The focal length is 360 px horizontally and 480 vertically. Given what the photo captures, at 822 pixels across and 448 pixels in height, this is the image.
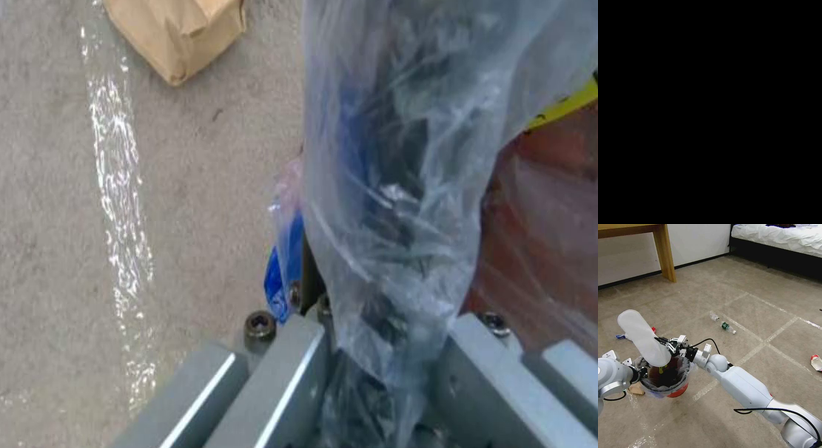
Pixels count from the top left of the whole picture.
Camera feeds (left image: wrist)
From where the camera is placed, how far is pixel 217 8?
13.06 inches

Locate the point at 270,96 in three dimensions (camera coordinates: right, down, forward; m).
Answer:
(-0.032, -0.111, 0.422)

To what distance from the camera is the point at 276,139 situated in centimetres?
42.6

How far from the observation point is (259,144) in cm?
42.2

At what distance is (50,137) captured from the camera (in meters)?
0.377

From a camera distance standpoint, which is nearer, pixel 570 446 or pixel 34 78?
pixel 570 446

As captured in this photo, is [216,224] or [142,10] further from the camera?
[216,224]

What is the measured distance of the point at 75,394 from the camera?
1.285 ft

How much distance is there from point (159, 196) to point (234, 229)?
0.277 feet

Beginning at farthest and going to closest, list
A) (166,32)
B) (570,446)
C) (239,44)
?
(239,44) > (166,32) > (570,446)

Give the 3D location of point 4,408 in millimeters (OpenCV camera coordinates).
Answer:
(-294, 139, 378)

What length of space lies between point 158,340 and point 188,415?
367 millimetres

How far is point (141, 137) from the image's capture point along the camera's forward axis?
1.296 ft

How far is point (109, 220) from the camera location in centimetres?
39.2

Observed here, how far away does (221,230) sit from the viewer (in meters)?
0.417

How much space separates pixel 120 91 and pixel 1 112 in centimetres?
11.0

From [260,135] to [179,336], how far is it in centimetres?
19.3

